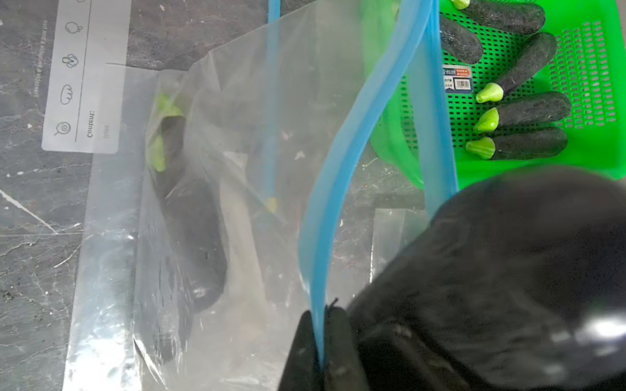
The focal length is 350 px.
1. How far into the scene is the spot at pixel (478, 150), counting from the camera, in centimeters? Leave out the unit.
42.5
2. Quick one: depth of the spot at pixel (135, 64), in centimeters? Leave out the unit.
30.1
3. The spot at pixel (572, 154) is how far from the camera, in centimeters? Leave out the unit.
46.0
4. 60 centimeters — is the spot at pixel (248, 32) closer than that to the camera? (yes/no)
Yes.
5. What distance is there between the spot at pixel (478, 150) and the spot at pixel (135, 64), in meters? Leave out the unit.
0.390
